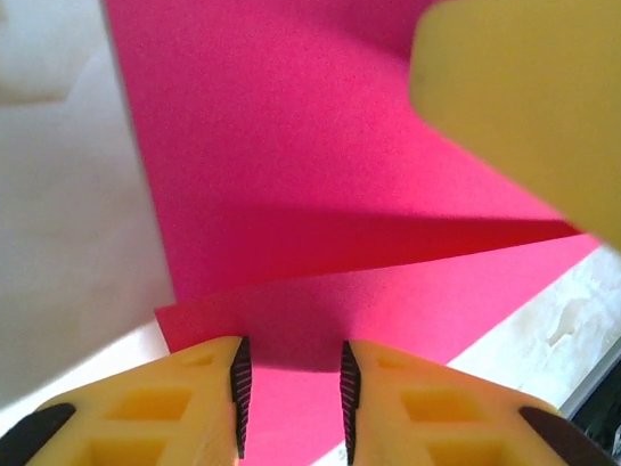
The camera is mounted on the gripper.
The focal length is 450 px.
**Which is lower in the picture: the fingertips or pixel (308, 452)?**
pixel (308, 452)

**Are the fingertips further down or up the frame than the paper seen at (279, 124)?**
down

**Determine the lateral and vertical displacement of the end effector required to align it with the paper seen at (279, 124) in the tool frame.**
left 0.4 cm and up 4.3 cm

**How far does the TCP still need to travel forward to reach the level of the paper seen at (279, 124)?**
2.7 cm

